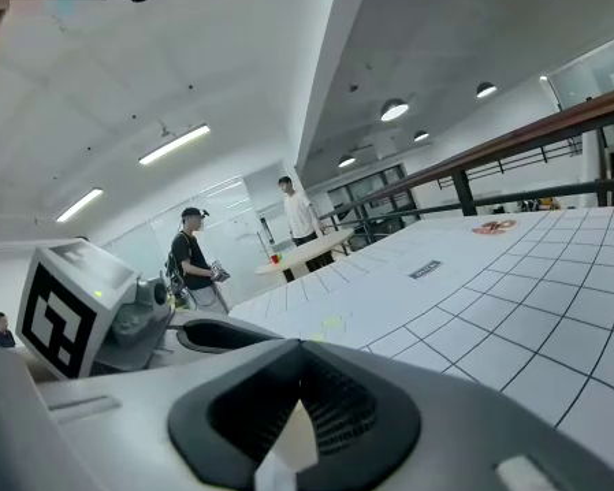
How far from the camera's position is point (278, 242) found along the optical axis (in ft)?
14.388

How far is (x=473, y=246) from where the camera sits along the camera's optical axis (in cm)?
44.2

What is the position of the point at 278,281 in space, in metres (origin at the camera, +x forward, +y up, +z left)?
(4.268, -0.750, 0.601)

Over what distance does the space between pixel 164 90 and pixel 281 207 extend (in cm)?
300.0

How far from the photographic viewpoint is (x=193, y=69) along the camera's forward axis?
2.187m

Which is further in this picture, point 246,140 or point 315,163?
point 315,163

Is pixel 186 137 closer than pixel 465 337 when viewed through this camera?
No

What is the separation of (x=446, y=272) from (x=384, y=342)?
22.9 centimetres

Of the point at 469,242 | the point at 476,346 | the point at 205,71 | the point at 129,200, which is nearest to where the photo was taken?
the point at 476,346

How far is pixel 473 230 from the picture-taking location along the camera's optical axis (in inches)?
21.02

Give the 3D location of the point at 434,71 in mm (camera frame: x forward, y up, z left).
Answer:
(3441, 3950, -2945)

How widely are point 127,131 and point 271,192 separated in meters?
2.962

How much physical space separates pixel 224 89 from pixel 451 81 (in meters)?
5.571

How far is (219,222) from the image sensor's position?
3952 millimetres

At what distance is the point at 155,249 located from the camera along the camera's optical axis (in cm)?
376.0

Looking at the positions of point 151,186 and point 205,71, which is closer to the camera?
point 205,71

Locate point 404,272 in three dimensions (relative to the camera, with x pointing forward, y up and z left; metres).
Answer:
(0.503, -0.071, -0.250)

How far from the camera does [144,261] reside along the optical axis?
3731 millimetres

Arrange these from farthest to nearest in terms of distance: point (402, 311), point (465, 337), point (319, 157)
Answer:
point (319, 157) > point (402, 311) > point (465, 337)

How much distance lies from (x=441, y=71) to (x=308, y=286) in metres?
5.928

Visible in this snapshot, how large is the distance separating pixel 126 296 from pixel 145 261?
4929 mm

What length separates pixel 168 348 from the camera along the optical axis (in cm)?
12.1

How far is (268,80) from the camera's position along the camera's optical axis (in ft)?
9.599
